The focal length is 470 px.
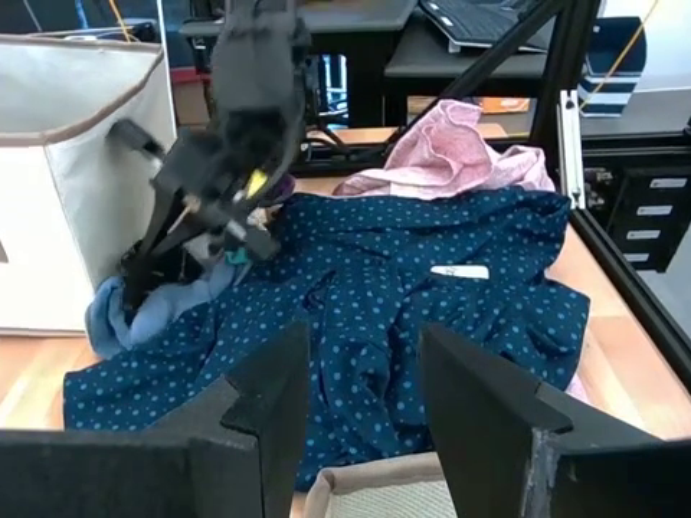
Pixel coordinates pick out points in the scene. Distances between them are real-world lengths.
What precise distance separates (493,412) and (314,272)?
347 millimetres

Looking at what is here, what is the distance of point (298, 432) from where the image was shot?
9.1 cm

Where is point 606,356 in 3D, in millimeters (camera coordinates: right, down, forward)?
(227, 85, 422)

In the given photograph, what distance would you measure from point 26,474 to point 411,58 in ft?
3.448

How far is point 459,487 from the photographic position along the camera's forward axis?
0.266 feet

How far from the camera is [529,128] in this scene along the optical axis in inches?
28.38

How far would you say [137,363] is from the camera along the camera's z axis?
382 mm

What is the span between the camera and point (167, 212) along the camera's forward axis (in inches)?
15.16

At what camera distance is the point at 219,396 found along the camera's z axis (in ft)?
0.220

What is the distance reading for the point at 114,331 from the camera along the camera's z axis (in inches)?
15.96

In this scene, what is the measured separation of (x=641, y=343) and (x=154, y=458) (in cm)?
49.1

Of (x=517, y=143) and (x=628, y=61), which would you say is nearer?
(x=517, y=143)

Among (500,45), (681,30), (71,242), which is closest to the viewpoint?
(71,242)

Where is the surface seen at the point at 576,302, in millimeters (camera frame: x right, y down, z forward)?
(184, 35, 386)

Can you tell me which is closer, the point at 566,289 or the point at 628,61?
the point at 566,289

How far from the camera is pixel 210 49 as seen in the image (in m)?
1.008

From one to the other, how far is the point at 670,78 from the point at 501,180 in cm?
321.9

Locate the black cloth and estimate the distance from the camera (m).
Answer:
(156, 258), 0.417 m
